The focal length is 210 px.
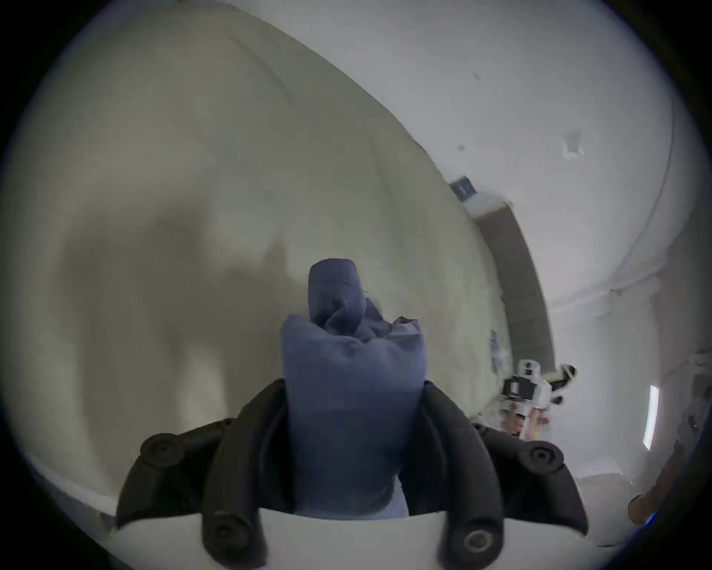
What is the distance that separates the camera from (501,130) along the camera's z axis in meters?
0.751

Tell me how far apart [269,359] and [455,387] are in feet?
1.332

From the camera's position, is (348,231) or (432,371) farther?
(432,371)

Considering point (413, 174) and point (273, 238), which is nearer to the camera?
point (273, 238)

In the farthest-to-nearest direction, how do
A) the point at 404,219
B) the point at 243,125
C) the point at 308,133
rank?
the point at 404,219
the point at 308,133
the point at 243,125

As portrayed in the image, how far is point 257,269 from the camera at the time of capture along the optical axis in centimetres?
16.0

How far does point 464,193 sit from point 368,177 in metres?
1.234

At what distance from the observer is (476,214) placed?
1.361 metres

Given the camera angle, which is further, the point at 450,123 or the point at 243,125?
the point at 450,123

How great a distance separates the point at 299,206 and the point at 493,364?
2.967 feet

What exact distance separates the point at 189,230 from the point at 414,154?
0.792m

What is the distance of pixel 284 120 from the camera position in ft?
0.721

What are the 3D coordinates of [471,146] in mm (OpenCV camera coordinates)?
(642, -778, 894)

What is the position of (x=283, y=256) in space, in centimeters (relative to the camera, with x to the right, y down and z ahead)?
(-6.6, -2.6, 18.1)

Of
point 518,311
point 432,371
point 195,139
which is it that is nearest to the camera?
point 195,139

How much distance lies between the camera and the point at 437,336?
367 mm

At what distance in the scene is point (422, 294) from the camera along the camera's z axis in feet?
1.168

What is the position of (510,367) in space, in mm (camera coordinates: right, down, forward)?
(825, 436, 879)

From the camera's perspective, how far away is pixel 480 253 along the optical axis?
39.62 inches

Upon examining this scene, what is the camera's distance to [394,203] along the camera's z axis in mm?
376

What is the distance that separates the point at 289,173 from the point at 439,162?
3.785 feet

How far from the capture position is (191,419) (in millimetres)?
94

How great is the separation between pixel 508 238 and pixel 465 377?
3.775 ft
